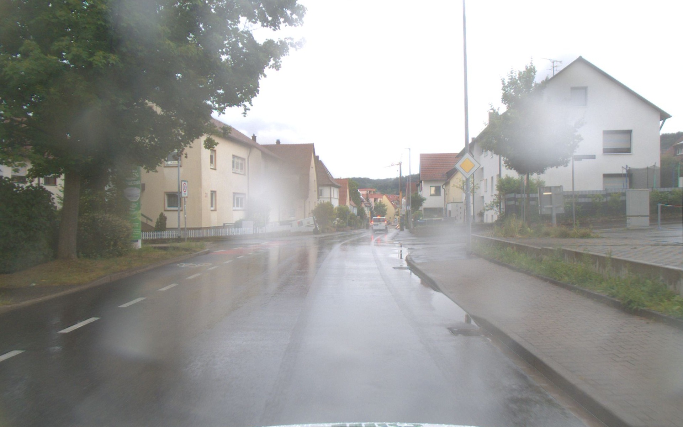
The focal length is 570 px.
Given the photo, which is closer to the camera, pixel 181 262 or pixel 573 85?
pixel 181 262

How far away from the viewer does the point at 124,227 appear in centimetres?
1676

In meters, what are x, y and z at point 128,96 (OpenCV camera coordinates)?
(-4.71, -2.34, 12.40)

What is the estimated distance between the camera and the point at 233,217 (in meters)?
45.0

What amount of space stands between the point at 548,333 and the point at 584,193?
27901mm

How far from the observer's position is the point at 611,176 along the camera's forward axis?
3734cm

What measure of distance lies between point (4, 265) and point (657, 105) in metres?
36.9

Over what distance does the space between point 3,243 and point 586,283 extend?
11681 millimetres

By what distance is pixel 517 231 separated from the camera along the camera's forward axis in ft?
70.1

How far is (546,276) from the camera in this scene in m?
11.3

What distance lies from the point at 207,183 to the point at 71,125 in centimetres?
2656

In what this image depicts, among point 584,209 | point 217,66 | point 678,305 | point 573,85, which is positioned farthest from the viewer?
point 573,85

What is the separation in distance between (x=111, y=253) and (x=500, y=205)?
27.6m

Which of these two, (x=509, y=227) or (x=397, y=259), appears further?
(x=509, y=227)

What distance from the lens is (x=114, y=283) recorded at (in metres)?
12.1

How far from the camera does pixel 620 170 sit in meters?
37.0

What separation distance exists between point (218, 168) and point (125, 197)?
71.7ft

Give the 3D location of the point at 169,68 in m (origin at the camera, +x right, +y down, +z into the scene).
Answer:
(-3.90, -2.98, 12.66)

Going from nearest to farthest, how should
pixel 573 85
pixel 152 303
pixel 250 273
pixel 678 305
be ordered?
pixel 678 305
pixel 152 303
pixel 573 85
pixel 250 273

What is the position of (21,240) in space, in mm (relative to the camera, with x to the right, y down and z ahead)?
(-6955, 610, 12262)

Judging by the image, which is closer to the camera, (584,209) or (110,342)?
(110,342)

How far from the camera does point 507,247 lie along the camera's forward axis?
16.0m

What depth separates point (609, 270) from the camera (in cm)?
967
